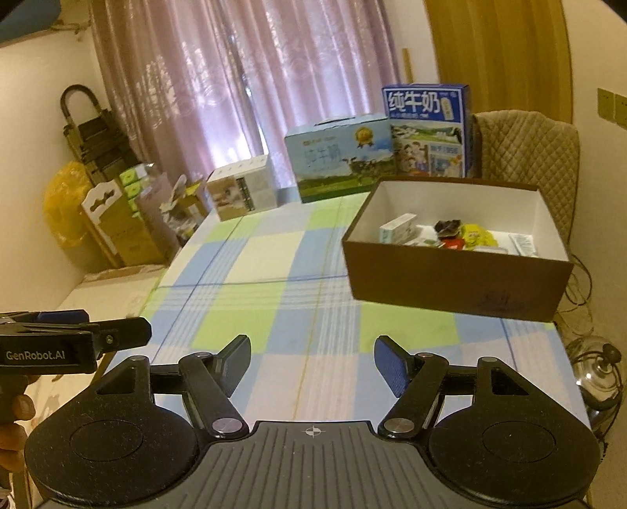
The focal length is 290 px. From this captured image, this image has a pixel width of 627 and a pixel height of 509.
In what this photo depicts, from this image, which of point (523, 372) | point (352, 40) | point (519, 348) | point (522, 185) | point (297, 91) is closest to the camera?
point (523, 372)

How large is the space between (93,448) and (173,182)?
2170mm

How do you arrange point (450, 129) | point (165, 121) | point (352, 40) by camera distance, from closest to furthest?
point (450, 129)
point (352, 40)
point (165, 121)

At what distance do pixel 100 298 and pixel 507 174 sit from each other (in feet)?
5.985

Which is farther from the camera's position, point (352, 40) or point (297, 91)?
point (297, 91)

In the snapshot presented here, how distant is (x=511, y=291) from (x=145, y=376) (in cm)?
43.0

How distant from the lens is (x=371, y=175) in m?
0.768

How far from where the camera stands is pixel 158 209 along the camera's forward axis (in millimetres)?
1378

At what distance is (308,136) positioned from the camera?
69.8 cm

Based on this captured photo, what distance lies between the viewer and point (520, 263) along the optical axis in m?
0.315

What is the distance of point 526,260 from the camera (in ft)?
1.008

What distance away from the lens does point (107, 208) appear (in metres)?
1.269

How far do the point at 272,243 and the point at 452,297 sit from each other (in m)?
0.433

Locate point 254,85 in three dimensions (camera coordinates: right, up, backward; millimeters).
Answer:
(-343, 1078, -1426)

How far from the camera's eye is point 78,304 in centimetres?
125.6

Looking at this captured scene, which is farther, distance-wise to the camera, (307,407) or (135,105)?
(135,105)

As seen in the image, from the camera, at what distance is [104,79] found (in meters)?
1.393

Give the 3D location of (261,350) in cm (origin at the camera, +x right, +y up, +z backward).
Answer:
(-8.3, -12.5, -45.2)

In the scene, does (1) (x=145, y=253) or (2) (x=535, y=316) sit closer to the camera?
(2) (x=535, y=316)

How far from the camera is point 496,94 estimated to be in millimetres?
632

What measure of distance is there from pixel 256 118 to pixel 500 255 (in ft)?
5.349

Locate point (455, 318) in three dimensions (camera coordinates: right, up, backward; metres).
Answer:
(0.218, -0.072, -0.410)

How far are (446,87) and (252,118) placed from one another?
1.292m
